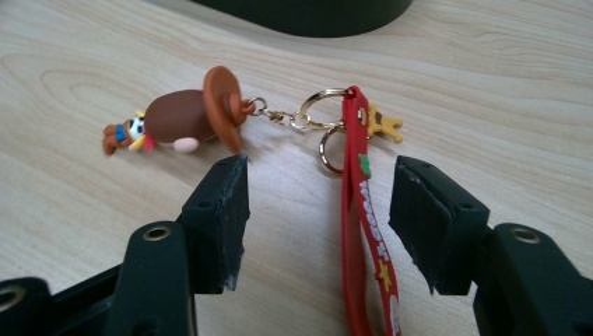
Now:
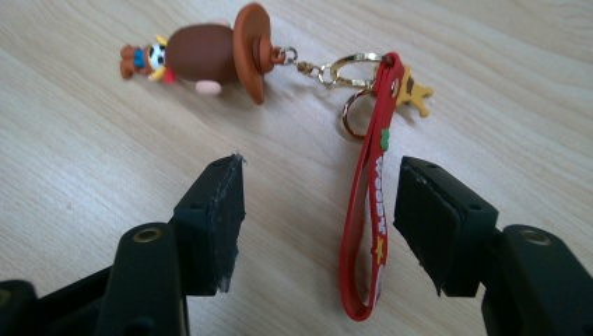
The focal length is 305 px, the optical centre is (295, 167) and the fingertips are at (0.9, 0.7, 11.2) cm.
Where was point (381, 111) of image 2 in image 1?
[353, 137]
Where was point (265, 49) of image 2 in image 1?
[235, 102]
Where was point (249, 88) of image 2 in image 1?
[225, 137]
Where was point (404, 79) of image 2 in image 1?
[371, 111]
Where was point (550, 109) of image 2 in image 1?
[517, 121]
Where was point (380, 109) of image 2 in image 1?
[352, 135]
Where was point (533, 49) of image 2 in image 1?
[482, 76]
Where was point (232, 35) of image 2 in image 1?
[204, 94]
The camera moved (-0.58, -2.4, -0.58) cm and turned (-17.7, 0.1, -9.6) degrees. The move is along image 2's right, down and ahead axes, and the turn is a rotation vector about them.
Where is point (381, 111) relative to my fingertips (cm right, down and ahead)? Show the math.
In image 1: (353, 137)
Lens distortion: small
With the camera's turn undone = (353, 137) rotated by (17.7, -0.1, 9.6) degrees = (370, 47)
Shift in y = 47 − 111 = -64 px
Pixels from centre = 47 − 167 = -120 px
Depth = (focal length × move down − pixels from centre × move ahead) ÷ shift = (305 × (-2.4) − (-120) × (-0.58)) ÷ (-64) = (-732 − 69.6) ÷ (-64) = -801.6 ÷ (-64) = 12.5 cm
Right of the camera = (x − centre x) × depth ÷ focal length = (381 − 295) × 12.5 ÷ 305 = 3.5 cm
Down from the camera = (y − centre y) × depth ÷ focal length = (111 − 167) × 12.5 ÷ 305 = -2.3 cm
From the fingertips = (right, down, depth) − fingertips = (3.5, -2.3, 12.5) − (0.9, 0.7, 11.2) = (2.6, -3.0, 1.3) cm
If I closed now, would that point be between the fingertips? no
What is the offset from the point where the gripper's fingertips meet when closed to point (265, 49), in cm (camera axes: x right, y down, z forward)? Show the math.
In image 1: (235, 102)
Lens distortion: small
With the camera's turn undone = (235, 102) rotated by (17.7, -0.1, 9.6) degrees = (248, -18)
Shift in y = -18 − 49 = -67 px
Pixels from centre = -18 − 167 = -185 px
Depth = (focal length × move down − pixels from centre × move ahead) ÷ shift = (305 × (-2.4) − (-185) × (-0.58)) ÷ (-67) = (-732 − 107.3) ÷ (-67) = -839.3 ÷ (-67) = 12.5 cm
Right of the camera = (x − centre x) × depth ÷ focal length = (265 − 295) × 12.5 ÷ 305 = -1.2 cm
Down from the camera = (y − centre y) × depth ÷ focal length = (49 − 167) × 12.5 ÷ 305 = -4.8 cm
From the fingertips = (right, down, depth) − fingertips = (-1.2, -4.8, 12.5) − (0.9, 0.7, 11.2) = (-2.1, -5.5, 1.3) cm
If I closed now, would that point be between the fingertips? no
